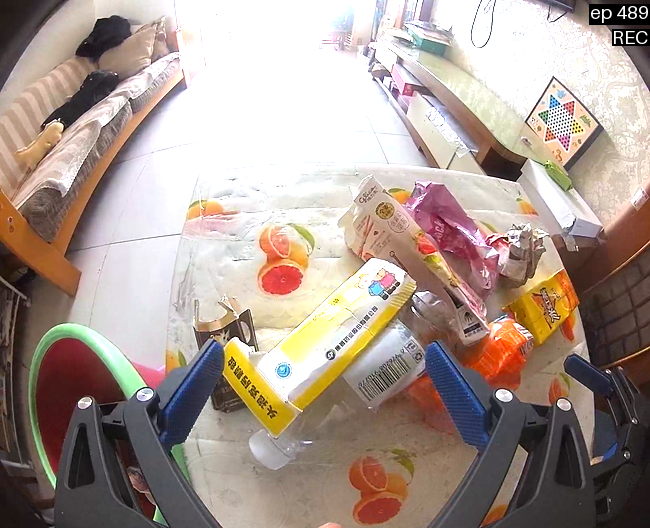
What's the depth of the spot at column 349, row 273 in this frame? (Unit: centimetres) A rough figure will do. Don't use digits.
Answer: twenty-three centimetres
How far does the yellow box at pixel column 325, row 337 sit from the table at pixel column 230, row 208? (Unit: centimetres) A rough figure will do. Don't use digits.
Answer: nineteen centimetres
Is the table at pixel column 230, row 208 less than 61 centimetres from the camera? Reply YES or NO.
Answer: YES
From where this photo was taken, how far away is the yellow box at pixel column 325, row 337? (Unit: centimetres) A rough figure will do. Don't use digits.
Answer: fifteen centimetres
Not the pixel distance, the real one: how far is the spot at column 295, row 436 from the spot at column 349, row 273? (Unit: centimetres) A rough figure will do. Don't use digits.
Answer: fifteen centimetres
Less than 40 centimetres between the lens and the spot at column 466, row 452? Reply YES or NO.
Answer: YES
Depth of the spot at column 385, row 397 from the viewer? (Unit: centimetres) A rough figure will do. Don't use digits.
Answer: fourteen centimetres
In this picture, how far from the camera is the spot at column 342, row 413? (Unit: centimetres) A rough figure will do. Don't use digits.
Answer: fourteen centimetres
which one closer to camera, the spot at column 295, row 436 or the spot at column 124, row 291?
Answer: the spot at column 295, row 436
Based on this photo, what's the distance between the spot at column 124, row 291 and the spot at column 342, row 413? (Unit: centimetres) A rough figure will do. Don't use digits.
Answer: eighty-five centimetres
